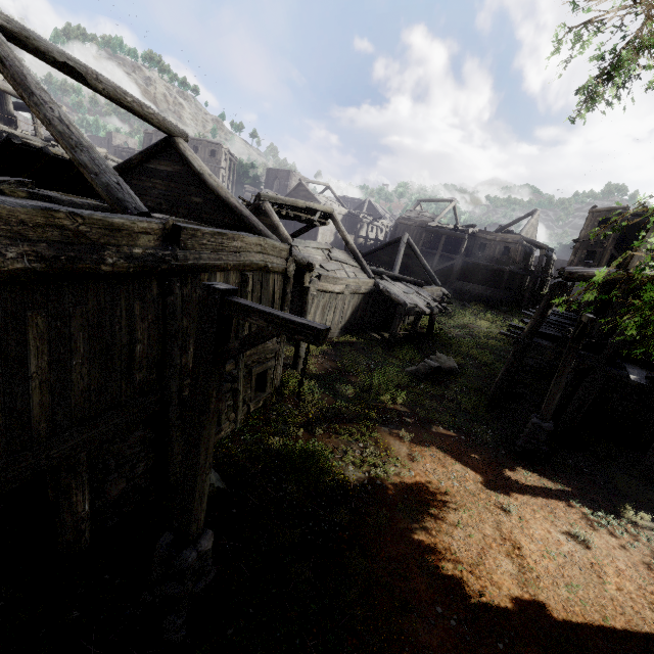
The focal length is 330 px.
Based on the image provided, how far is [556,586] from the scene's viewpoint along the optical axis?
251 inches

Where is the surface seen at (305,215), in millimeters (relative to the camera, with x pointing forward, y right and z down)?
(17953, -1206, -6143)

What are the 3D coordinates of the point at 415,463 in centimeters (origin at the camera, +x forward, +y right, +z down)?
(902, 244, 376)

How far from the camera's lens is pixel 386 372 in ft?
47.2

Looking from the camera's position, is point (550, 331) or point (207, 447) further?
point (550, 331)

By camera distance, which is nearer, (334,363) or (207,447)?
(207,447)

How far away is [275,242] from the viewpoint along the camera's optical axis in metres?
8.81

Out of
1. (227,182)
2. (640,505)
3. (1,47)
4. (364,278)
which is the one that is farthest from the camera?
(227,182)

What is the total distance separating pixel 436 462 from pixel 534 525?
2.52 m

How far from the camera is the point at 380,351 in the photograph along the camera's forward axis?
658 inches

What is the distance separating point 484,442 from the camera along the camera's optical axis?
1071 centimetres

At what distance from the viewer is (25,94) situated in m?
5.52

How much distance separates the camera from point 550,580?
641 cm

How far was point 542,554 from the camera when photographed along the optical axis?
6.97m

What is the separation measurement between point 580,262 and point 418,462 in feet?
97.1

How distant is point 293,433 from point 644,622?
7807 millimetres

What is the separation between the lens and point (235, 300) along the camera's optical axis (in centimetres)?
355

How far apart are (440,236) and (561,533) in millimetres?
34354

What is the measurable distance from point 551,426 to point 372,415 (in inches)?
213

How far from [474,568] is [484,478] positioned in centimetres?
305

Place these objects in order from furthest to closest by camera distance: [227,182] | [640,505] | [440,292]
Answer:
[227,182] > [440,292] > [640,505]

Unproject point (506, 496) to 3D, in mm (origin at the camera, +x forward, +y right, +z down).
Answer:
(8500, 4662, 4396)
